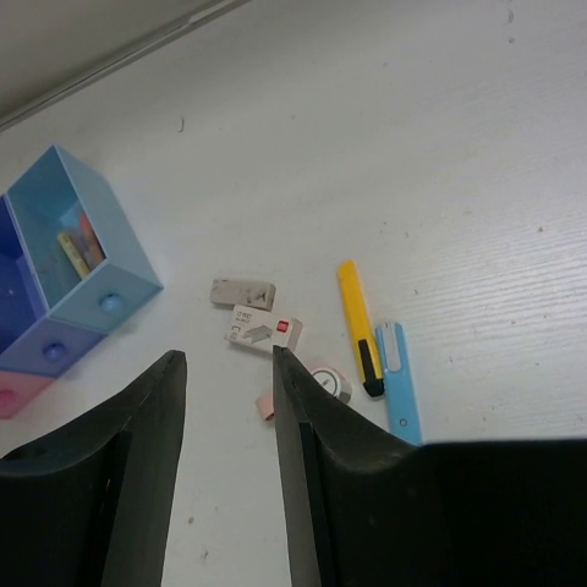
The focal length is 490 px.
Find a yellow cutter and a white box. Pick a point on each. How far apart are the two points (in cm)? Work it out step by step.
Yellow cutter: pixel (356, 324), depth ≈ 34.4 cm
White box: pixel (267, 330), depth ≈ 36.6 cm
Difference across the image ≈ 6.3 cm
Depth difference = 36.6 − 34.4 = 2.2 cm
Total distance = √(difference across the image² + depth difference²) = √(6.3² + 2.2²) = 6.7 cm
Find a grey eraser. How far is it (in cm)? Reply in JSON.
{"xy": [243, 292], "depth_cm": 39.3}
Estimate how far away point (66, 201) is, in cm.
51.7
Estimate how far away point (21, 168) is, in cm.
60.7
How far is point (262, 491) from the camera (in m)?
0.35
